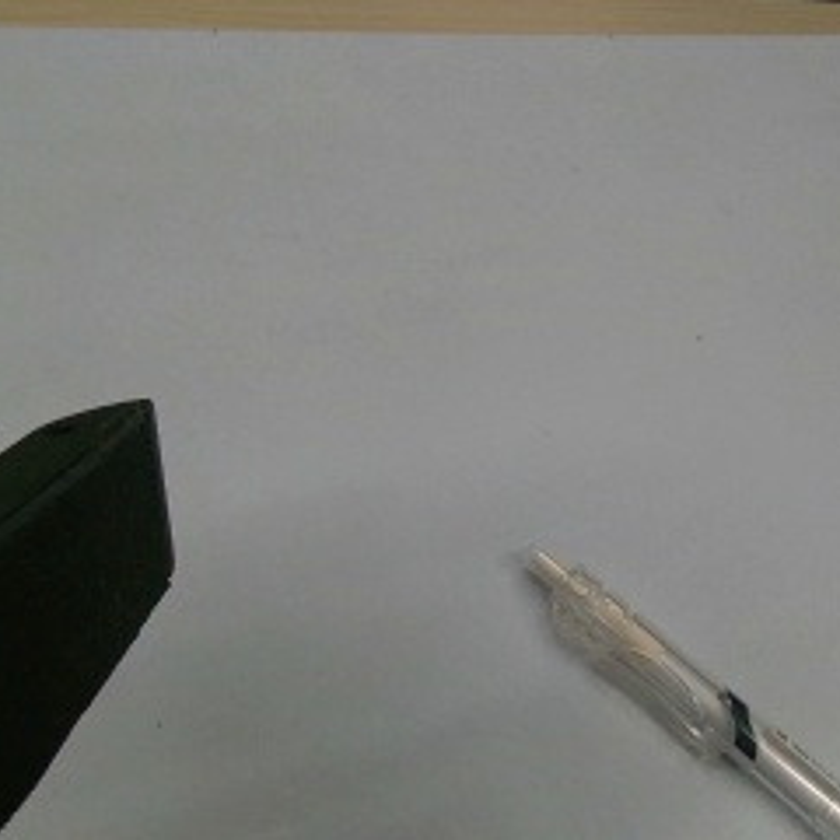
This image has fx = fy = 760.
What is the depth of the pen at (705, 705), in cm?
16.9
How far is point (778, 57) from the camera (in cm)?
42.4
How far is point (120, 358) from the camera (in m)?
0.20
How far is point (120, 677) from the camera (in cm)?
15.5
